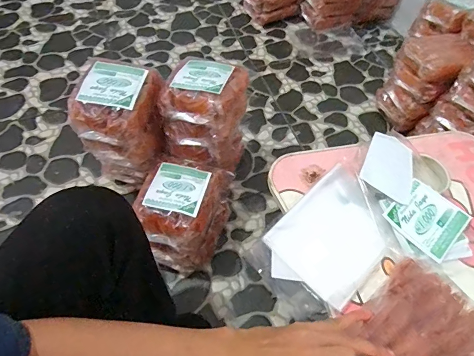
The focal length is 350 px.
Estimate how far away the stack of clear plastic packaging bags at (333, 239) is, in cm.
50.2
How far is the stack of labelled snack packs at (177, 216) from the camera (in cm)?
67.8
